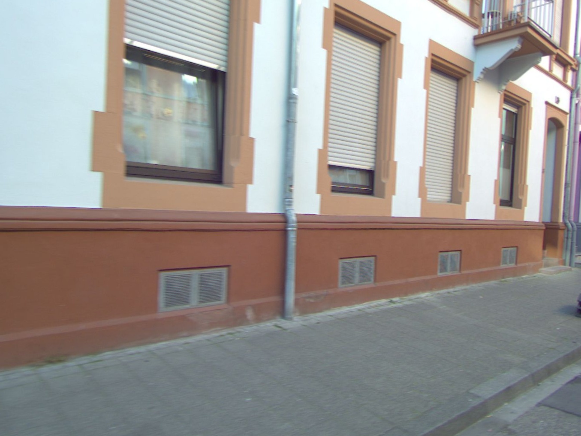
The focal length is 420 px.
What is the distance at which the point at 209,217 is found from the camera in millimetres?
4282

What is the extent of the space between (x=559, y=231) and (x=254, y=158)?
35.2 ft

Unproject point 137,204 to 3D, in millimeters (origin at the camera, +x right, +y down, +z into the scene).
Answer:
(-1427, -117, 3850)

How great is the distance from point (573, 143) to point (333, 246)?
11621mm

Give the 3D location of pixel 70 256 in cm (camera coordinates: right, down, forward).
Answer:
(-181, 31, 337)

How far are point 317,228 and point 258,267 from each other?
1.03m

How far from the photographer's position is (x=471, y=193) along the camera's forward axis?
8489 millimetres

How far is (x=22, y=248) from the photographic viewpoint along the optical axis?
313 centimetres

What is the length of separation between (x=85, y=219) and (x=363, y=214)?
3.88 meters

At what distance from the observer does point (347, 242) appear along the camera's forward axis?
5.82 metres

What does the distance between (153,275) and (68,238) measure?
33.1 inches

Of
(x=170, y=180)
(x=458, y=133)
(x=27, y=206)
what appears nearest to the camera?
(x=27, y=206)

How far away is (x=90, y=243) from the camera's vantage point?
11.4 feet

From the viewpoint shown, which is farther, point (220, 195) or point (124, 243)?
point (220, 195)

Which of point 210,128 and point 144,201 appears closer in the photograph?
point 144,201

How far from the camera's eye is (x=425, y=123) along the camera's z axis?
757cm

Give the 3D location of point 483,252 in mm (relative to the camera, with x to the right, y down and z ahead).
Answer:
(3865, 661, 8807)

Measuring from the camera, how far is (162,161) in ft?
14.8

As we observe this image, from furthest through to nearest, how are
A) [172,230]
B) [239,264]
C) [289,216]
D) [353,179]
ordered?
[353,179]
[289,216]
[239,264]
[172,230]

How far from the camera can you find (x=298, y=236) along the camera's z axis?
17.1ft

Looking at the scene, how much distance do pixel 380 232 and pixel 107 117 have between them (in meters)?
4.13

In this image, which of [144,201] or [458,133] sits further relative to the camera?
[458,133]

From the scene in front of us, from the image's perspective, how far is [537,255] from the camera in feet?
36.5
